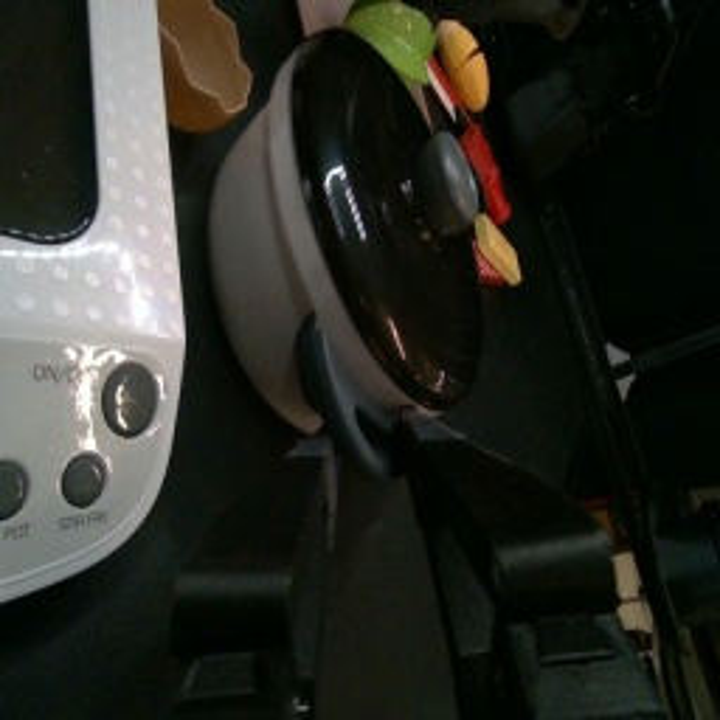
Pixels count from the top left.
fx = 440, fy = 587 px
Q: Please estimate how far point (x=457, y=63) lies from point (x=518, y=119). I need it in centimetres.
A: I get 15.8 cm.
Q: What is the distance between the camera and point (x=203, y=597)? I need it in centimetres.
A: The camera is 7.0 cm from point (x=203, y=597).
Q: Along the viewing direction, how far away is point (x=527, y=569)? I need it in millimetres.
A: About 71 mm from the camera.
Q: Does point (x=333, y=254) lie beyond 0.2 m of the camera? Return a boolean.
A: false
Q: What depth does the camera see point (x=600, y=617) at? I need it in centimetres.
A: About 7.1 cm.
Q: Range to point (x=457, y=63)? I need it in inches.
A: Its depth is about 16.7 in.
